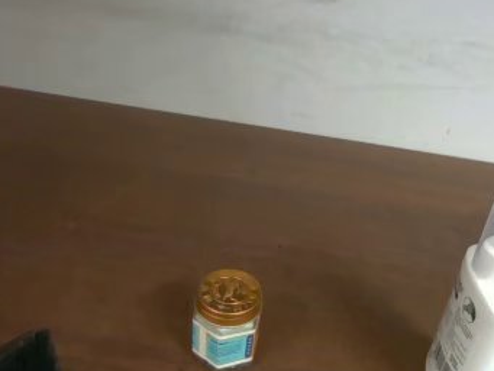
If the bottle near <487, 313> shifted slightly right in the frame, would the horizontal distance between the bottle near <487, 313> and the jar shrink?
No.
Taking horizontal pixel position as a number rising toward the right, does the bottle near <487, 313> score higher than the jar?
Yes.
